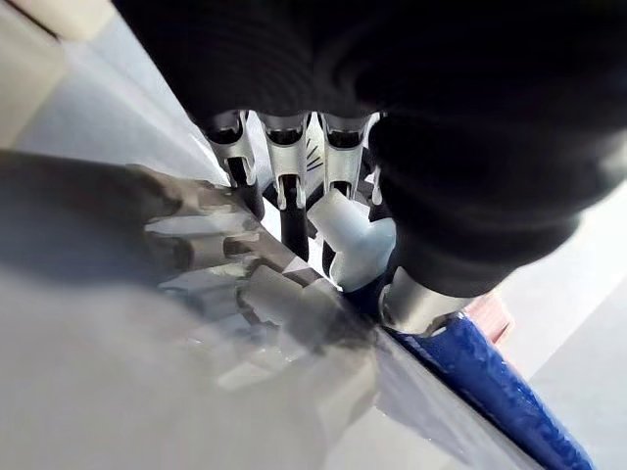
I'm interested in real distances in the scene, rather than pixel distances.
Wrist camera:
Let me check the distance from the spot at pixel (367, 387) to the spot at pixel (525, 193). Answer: Roughly 2.1 inches in a straight line.
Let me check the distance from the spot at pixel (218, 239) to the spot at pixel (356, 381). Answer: Roughly 2.1 inches in a straight line.
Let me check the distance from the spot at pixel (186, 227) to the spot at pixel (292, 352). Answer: Roughly 1.7 inches in a straight line.
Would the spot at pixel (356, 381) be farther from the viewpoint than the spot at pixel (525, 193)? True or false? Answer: true
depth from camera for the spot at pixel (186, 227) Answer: That's 3.2 inches.
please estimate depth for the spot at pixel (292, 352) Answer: The depth is 2.6 inches.
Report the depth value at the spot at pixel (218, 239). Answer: Roughly 3.3 inches.
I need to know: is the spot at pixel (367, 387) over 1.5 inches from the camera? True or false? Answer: true
